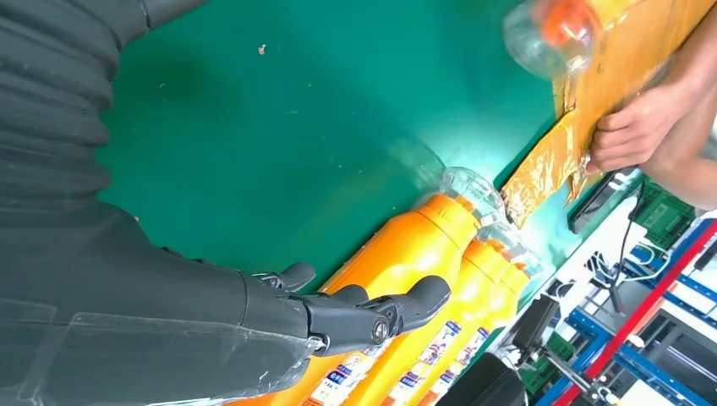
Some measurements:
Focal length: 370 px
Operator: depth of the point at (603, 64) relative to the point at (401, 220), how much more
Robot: 9.6 cm.
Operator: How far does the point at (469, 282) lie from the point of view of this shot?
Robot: 37.6 cm.
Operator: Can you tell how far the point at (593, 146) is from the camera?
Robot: 47.3 cm.
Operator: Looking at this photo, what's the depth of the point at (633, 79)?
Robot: 45.2 cm.
